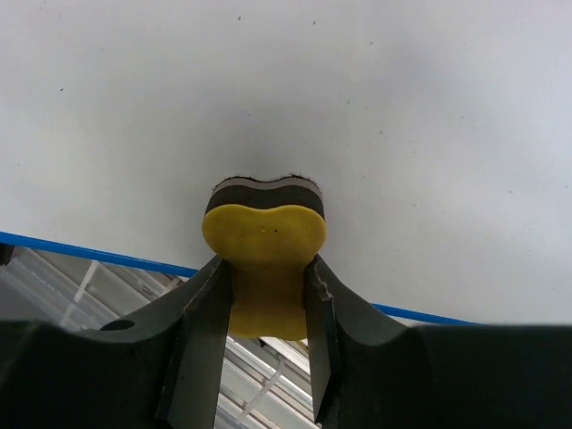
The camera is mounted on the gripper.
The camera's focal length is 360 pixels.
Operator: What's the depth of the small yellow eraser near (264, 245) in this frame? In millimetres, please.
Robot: Depth: 120 mm.
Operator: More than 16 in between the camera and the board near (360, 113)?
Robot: No
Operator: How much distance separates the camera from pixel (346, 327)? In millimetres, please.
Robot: Estimated at 76 mm.
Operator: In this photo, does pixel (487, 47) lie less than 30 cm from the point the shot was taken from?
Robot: Yes
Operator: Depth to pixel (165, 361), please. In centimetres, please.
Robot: 6.3 cm or so.
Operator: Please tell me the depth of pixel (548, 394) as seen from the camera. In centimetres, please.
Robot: 3.0 cm.
